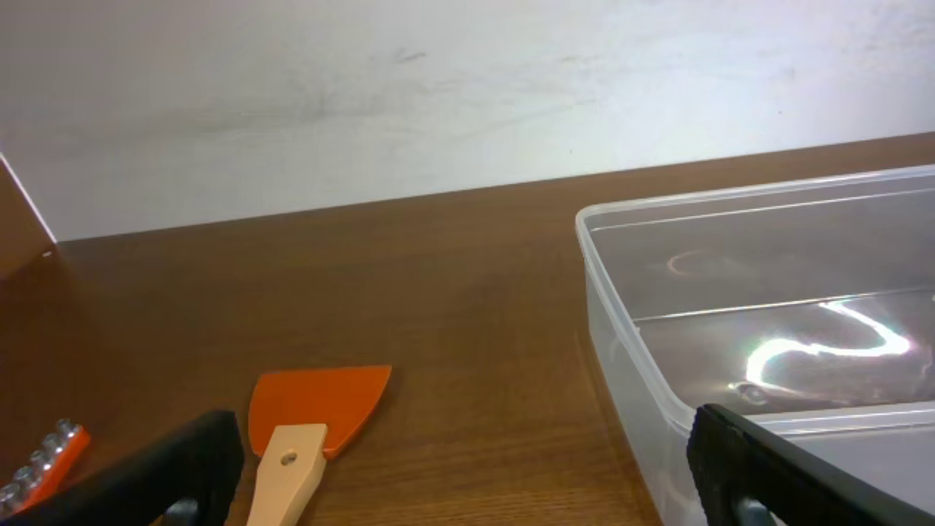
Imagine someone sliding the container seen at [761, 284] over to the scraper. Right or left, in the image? Left.
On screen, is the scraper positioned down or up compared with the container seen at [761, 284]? Down.
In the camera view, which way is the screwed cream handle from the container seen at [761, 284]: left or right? Left.
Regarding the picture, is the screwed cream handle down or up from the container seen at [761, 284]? Down.
